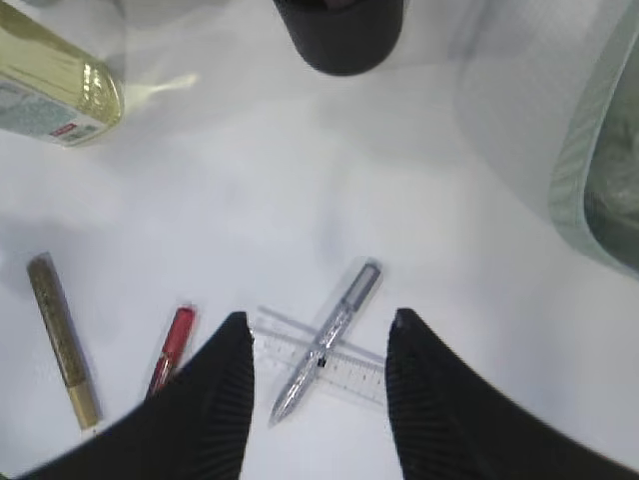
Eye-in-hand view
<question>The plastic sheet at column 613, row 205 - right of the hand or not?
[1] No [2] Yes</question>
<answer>[2] Yes</answer>
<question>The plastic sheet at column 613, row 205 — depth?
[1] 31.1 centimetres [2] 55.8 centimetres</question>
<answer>[1] 31.1 centimetres</answer>
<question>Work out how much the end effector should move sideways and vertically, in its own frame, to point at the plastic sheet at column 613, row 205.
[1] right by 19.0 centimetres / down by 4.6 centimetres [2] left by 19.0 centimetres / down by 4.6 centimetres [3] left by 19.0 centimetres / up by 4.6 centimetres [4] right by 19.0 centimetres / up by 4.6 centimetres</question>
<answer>[1] right by 19.0 centimetres / down by 4.6 centimetres</answer>
